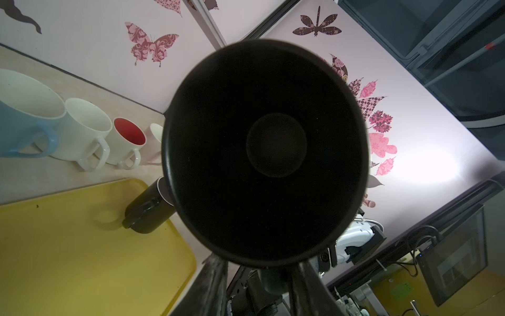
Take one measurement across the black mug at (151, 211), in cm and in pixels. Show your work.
Real size ≈ 7.3 cm
Endpoints: (138, 196), (162, 223)
Size in the image = √((162 − 138)² + (223 − 196)²) = 36 px
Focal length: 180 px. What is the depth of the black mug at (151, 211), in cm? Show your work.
Distance = focal length × real size / size in the image = 180 × 7.3 / 36 = 36.5 cm
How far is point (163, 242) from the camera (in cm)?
42.0
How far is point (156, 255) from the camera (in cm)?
38.3
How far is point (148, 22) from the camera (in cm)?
58.5
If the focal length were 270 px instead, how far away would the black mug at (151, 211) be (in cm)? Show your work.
Distance = focal length × real size / size in the image = 270 × 7.3 / 36 = 54.8 cm
